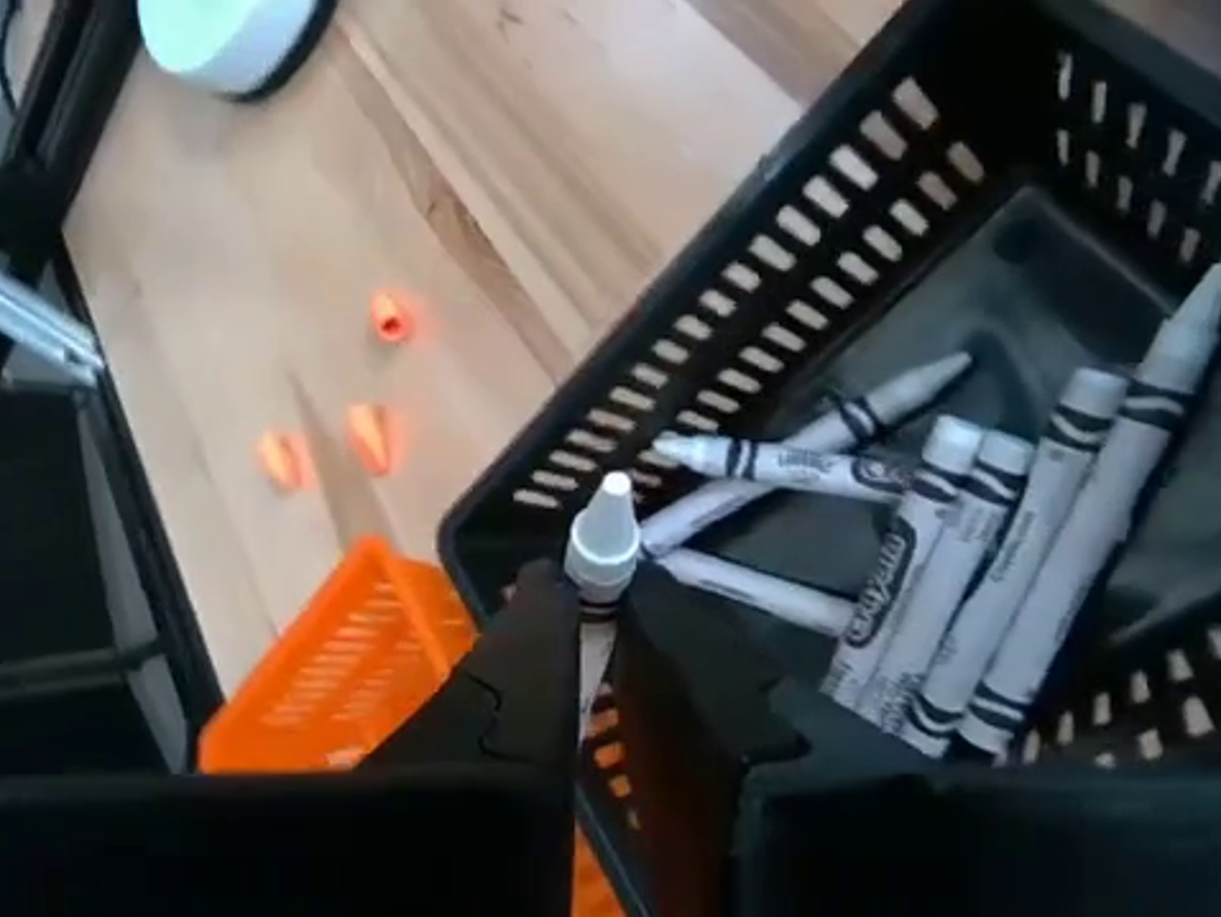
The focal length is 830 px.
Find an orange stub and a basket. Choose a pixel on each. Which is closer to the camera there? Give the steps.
Orange stub: pixel (369, 422), depth ≈ 29.3 cm
Basket: pixel (369, 650), depth ≈ 24.4 cm
Depths: 24.4 < 29.3
Answer: basket
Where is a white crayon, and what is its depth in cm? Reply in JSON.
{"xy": [1089, 402], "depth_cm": 14.2}
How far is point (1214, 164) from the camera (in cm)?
11.3
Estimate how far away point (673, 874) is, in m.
0.077
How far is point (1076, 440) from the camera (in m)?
0.143
